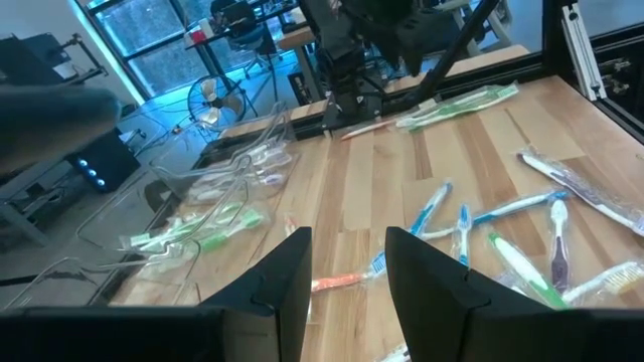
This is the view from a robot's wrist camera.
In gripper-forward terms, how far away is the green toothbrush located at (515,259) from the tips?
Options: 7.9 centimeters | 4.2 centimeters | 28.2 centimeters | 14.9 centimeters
14.9 centimeters
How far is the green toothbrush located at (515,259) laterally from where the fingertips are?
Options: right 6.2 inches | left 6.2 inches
right 6.2 inches
